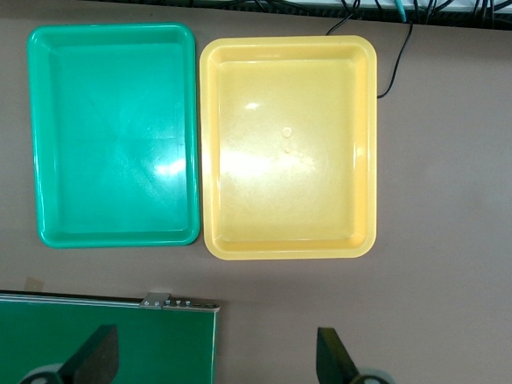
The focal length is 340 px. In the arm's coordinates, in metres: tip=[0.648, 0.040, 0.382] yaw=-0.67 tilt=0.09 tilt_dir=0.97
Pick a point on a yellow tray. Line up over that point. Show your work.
Yellow tray: at (288, 110)
Going straight down, the gripper lands at: (235, 243)
Offset right in the picture ~ 0.085 m
Offset up in the picture ~ 0.210 m
Picture right, in the arm's axes = (cos(yaw), sin(yaw)) = (cos(-0.67), sin(-0.67)) = (0.784, -0.621)
Picture up, in the arm's axes = (-sin(yaw), cos(yaw)) = (0.621, 0.784)
Move = offset right * picture right + offset up * picture up = 0.085 * (0.784, -0.621) + 0.210 * (0.621, 0.784) = (0.197, 0.112) m
Goal = tip + move = (0.648, 0.040) + (0.197, 0.112) = (0.845, 0.152) m
Length of the move = sqrt(0.197**2 + 0.112**2) = 0.227 m
Lined up before the move (within 0.02 m)? 0.227 >= 0.02, so no
